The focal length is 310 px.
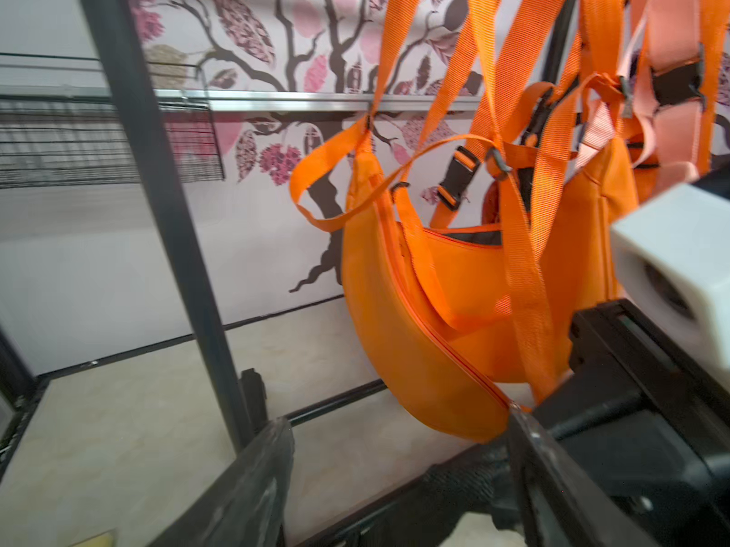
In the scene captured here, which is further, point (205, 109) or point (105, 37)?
point (205, 109)

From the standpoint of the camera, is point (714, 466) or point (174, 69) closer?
point (714, 466)

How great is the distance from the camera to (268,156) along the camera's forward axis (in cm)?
61.7

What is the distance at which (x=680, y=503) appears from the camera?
0.277ft

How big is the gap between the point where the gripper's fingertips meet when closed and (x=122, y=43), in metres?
0.222

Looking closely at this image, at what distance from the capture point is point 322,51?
567mm

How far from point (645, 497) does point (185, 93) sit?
0.643 metres

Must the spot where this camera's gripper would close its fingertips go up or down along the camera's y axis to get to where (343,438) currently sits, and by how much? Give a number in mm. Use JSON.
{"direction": "down", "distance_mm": 182}

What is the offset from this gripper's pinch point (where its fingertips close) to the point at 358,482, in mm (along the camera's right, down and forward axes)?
(-16, 212, 322)

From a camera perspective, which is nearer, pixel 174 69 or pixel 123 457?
pixel 123 457

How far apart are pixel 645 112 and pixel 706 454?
1.306 ft

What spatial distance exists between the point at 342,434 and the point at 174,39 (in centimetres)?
61.5

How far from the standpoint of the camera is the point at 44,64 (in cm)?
44.7

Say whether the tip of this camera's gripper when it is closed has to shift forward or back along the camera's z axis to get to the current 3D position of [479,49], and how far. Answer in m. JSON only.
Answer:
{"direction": "forward", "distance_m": 0.071}

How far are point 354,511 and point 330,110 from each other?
0.616 metres

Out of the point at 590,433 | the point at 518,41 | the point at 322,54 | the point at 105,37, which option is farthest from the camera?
the point at 322,54

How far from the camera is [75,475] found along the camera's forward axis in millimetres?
452

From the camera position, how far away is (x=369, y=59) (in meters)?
0.606

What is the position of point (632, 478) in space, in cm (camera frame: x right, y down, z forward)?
(8.2, 5.9, 8.8)

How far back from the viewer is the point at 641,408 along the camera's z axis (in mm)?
101

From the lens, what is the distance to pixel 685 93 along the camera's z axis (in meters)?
0.283

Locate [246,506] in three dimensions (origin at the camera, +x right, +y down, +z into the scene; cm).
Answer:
(-2.9, 5.5, 8.3)

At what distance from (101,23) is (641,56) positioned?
0.482 meters

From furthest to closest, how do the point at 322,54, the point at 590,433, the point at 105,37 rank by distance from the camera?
the point at 322,54 → the point at 105,37 → the point at 590,433

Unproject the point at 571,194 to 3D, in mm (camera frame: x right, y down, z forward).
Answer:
(180, -65, 247)

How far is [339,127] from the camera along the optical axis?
0.649 m

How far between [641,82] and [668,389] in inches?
15.44
